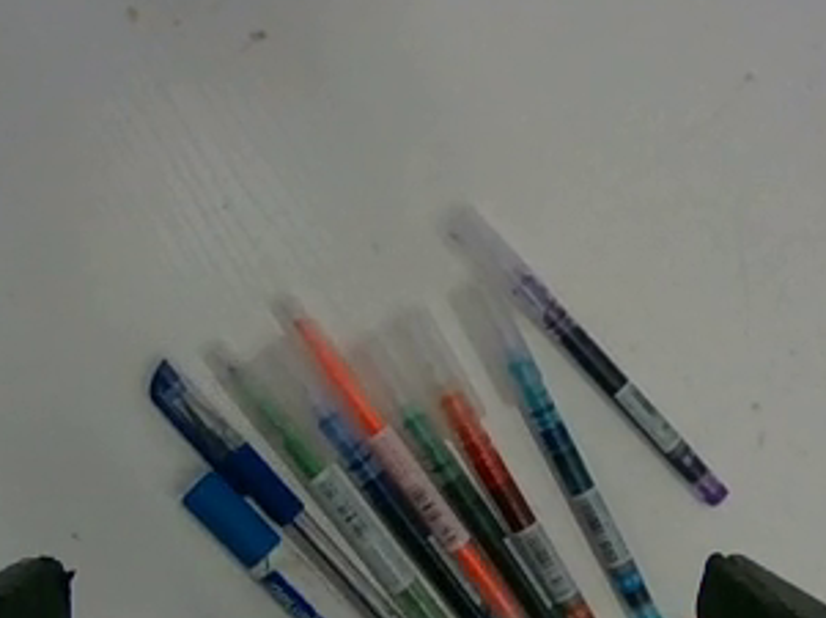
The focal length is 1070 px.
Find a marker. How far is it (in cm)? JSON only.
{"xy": [481, 243], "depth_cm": 37.6}
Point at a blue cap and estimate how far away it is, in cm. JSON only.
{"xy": [220, 509], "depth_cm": 34.1}
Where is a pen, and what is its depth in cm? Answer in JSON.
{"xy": [177, 399], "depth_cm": 34.3}
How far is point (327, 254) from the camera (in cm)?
36.1
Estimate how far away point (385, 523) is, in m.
0.36
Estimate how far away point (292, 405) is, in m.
0.35
